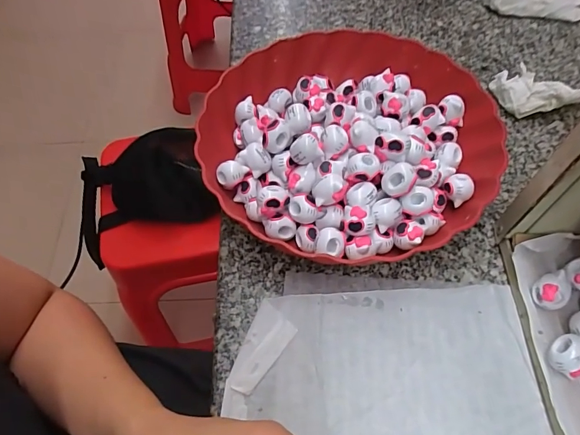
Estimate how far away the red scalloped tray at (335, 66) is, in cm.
35.0
